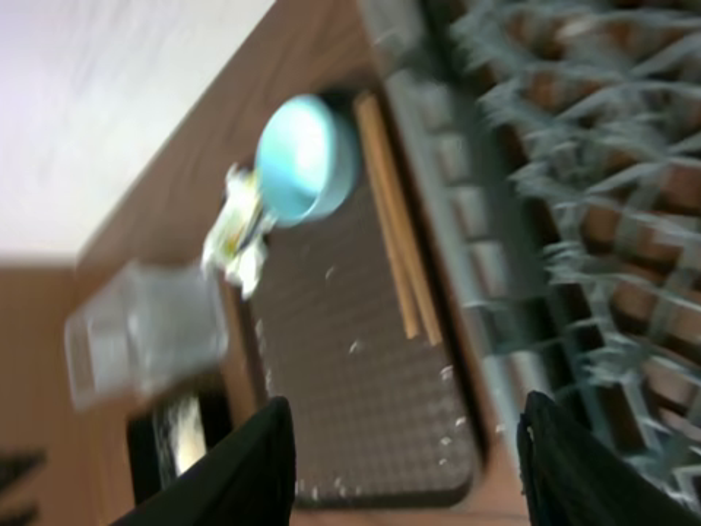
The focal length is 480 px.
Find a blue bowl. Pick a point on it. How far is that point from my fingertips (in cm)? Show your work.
Where the fingertips would meet: at (397, 434), depth ≈ 9.5 cm
Blue bowl: at (307, 148), depth ≈ 50.1 cm
Ahead = object depth - fingertip depth = 50.1 - 9.5 = 40.6 cm
Right of the fingertips ≈ -9.6 cm
Down from the fingertips ≈ -15.4 cm
Straight-line distance = √(ahead² + right² + down²) = √(40.6² + (-9.6)² + (-15.4)²) = 44.5 cm
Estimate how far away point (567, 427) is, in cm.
7.5
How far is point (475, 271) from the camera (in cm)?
27.7
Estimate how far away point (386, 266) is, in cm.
44.2
